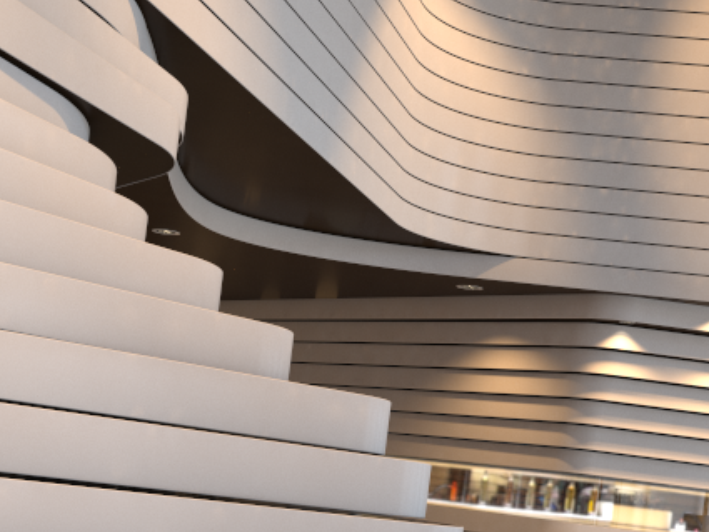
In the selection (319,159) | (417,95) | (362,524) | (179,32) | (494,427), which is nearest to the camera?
(362,524)

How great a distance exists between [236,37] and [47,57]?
6.38 feet

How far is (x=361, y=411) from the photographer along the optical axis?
4448mm

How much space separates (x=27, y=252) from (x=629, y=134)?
732 centimetres

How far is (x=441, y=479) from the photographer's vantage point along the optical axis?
40.3 ft

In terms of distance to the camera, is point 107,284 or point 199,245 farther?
point 199,245

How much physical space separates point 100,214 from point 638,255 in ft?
21.6

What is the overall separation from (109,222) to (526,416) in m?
7.10

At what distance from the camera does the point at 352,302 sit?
1238 centimetres

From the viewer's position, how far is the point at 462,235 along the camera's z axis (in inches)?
409

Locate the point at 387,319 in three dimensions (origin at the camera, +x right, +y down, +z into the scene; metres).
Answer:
(0.27, 0.44, 12.14)

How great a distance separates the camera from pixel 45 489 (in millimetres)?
3448

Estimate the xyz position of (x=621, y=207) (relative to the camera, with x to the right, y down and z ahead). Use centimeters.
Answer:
(182, -38, 1058)

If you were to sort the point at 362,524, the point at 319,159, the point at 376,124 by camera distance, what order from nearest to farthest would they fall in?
1. the point at 362,524
2. the point at 319,159
3. the point at 376,124

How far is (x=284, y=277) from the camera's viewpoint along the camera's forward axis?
11.6 m

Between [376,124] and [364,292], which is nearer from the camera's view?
[376,124]

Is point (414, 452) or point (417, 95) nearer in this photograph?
point (417, 95)

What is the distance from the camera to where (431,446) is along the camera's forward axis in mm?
11904

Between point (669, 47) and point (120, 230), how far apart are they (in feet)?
22.6

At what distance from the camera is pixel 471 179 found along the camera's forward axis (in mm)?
10446

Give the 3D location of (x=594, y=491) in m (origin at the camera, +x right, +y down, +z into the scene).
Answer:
(1.83, 1.73, 11.46)

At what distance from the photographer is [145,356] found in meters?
3.89

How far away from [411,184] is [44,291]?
6.30m
